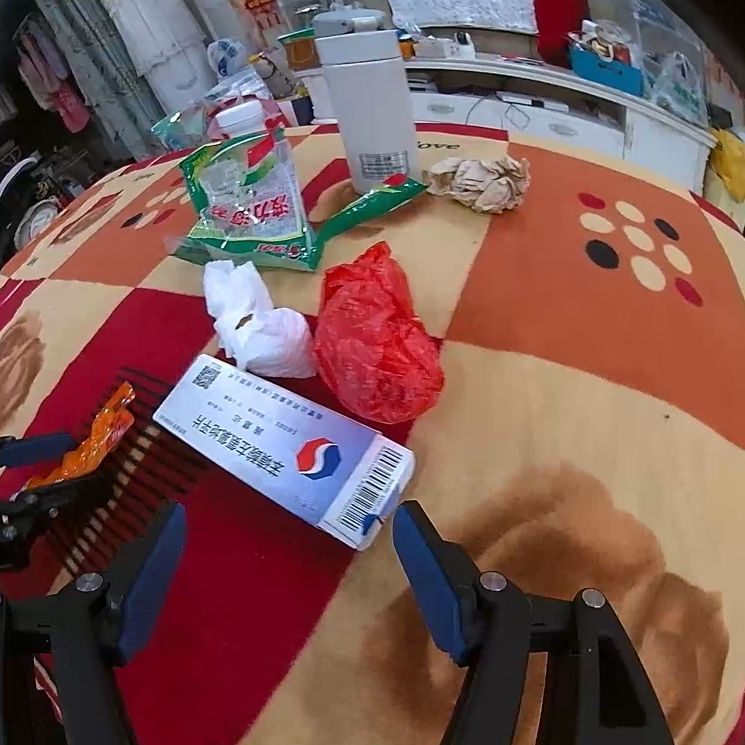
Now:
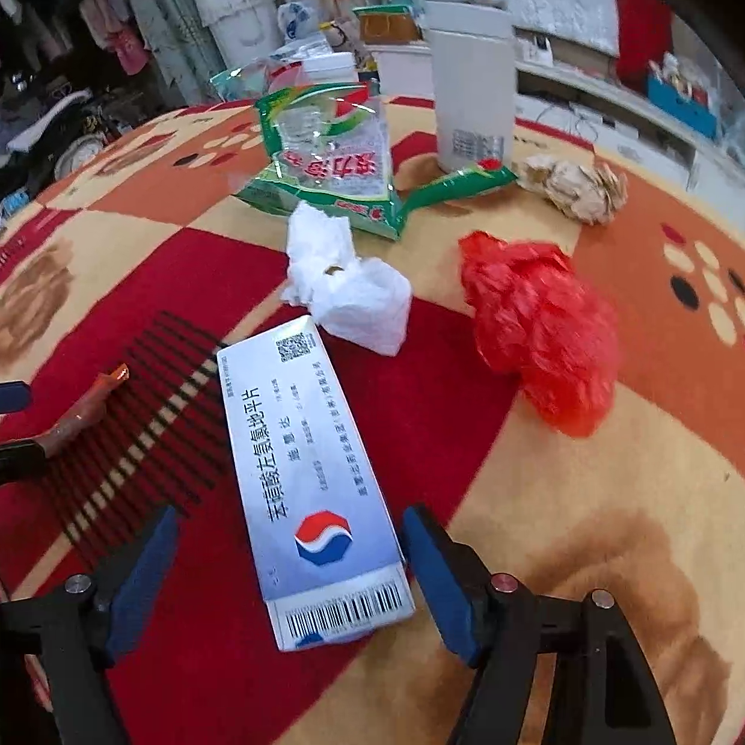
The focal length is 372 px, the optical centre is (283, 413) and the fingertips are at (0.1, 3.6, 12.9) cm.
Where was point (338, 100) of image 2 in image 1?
[248, 152]
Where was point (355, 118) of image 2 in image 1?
[265, 165]
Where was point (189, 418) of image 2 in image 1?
[155, 455]
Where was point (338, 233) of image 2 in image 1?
[246, 285]
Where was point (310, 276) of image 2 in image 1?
[227, 332]
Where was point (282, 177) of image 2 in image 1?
[210, 231]
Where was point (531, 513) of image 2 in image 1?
[446, 486]
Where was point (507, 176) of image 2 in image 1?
[413, 188]
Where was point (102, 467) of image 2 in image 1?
[89, 509]
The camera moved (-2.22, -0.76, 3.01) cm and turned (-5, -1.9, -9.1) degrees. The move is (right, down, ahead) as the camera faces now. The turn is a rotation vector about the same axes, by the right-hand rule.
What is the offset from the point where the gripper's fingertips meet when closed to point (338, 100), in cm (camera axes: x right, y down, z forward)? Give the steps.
Match in image 1: (248, 152)
Lens distortion: too large to triangulate
Depth by eye ≈ 17.9 cm
Right of the camera ≈ 3.6 cm
Down from the camera ≈ -20.7 cm
From the fingertips = (right, down, depth) - fingertips = (3.6, -20.7, 17.9) - (0.1, 3.6, 12.9) = (3.5, -24.3, 5.0) cm
Would the fingertips close on that exact spot? no
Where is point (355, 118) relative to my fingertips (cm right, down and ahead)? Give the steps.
Match in image 1: (265, 165)
Lens distortion: too large to triangulate
Depth by eye ≈ 18.0 cm
Right of the camera ≈ 4.6 cm
Down from the camera ≈ -19.0 cm
From the fingertips = (right, down, depth) - fingertips = (4.6, -19.0, 18.0) - (0.1, 3.6, 12.9) = (4.5, -22.6, 5.1) cm
Would the fingertips close on that exact spot? no
